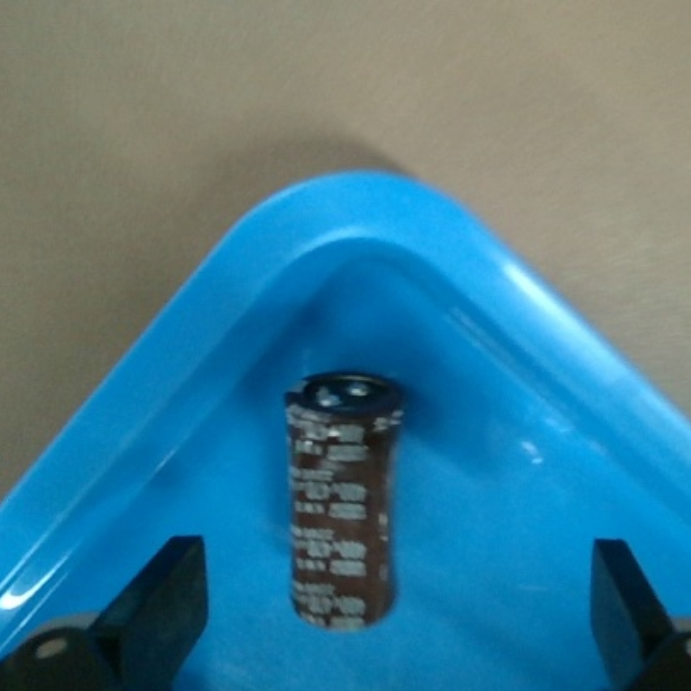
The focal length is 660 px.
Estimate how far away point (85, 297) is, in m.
0.17
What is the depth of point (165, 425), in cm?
15.9
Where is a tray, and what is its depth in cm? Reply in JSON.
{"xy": [350, 211], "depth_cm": 13.7}
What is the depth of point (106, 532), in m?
0.18
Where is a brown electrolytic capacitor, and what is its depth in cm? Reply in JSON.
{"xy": [343, 498], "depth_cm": 15.8}
